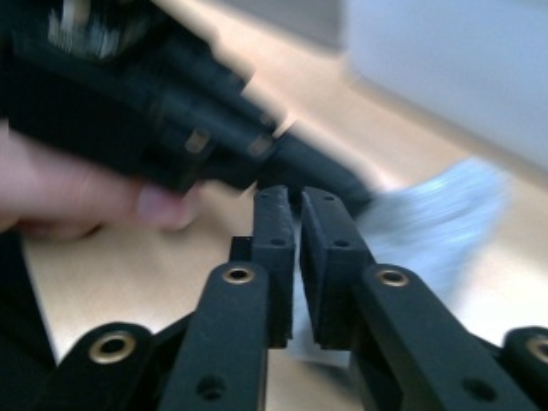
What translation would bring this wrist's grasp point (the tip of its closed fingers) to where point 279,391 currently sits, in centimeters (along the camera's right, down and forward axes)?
(-0.3, 5.8, 1.6)

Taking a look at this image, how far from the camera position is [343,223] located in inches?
3.26

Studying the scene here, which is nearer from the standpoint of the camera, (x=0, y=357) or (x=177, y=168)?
(x=177, y=168)

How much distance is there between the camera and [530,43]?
14.3cm

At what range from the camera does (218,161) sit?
0.417 ft

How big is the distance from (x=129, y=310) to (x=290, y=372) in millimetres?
70

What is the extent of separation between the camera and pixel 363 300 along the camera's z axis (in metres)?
0.068

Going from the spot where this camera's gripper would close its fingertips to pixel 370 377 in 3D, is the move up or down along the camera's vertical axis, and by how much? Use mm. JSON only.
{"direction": "down", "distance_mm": 24}

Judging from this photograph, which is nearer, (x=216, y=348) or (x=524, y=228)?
(x=216, y=348)

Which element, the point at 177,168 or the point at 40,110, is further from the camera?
the point at 177,168

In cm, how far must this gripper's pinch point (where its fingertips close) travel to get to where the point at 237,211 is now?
7.3

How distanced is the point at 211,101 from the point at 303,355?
0.098 meters

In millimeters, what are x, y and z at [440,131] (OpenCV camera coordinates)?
(88, -40, 199)

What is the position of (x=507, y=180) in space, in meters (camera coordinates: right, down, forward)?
(0.111, -0.012, 0.179)

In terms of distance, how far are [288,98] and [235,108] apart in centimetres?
10.7

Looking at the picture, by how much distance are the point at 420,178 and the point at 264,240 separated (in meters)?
0.132

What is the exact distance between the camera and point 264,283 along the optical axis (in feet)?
0.217

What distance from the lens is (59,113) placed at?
0.341 feet

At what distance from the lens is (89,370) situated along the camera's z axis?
0.051 metres

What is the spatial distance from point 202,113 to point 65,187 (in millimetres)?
54

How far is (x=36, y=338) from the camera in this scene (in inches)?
7.87

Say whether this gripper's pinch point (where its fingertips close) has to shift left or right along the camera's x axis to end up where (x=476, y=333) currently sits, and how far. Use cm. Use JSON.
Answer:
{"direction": "right", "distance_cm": 6.7}

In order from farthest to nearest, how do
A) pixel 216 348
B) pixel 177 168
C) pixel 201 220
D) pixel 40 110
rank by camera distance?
pixel 201 220, pixel 177 168, pixel 40 110, pixel 216 348

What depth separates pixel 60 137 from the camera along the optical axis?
0.360 feet

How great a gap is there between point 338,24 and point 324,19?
15mm

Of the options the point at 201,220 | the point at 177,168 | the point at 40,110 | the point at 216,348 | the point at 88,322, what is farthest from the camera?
the point at 201,220

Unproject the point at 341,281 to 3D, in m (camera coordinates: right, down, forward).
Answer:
(0.013, 0.015, 0.074)
